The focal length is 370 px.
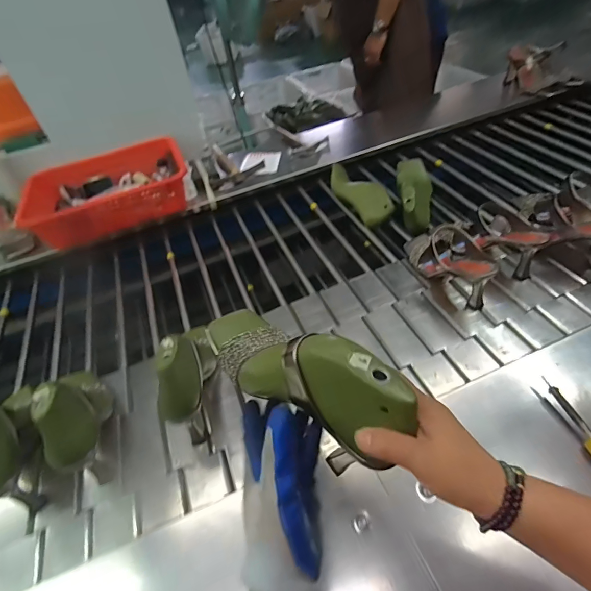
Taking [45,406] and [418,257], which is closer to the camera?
[45,406]

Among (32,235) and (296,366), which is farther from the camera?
(32,235)

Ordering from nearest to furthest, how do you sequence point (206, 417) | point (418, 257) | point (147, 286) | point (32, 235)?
point (206, 417) → point (418, 257) → point (147, 286) → point (32, 235)

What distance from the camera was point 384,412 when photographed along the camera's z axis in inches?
10.97

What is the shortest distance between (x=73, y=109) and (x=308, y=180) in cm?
66.5

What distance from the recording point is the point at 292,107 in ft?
8.431

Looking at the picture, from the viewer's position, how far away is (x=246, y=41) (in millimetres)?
1745

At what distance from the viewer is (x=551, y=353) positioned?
0.532m

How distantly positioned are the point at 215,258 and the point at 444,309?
69.9cm

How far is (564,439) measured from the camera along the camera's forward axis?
468mm

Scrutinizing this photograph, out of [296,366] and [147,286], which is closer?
[296,366]

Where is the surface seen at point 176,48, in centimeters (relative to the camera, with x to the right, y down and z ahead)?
(-33.3, -69.3, 103.8)

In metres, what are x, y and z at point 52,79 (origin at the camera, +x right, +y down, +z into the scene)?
(-0.626, -0.558, 0.954)

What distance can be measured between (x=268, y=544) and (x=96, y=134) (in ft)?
3.802

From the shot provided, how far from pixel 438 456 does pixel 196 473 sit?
384 mm

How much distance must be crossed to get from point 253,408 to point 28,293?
809 mm

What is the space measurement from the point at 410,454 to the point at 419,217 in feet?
2.176

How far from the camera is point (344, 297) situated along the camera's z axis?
73.4 cm

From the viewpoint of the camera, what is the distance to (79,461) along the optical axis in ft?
1.566

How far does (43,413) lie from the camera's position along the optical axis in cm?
45.5

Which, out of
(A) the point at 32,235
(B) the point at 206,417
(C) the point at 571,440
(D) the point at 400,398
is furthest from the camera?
(A) the point at 32,235

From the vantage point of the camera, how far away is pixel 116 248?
3.123 feet

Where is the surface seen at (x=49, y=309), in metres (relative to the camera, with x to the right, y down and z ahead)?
(-0.575, 0.032, 0.863)
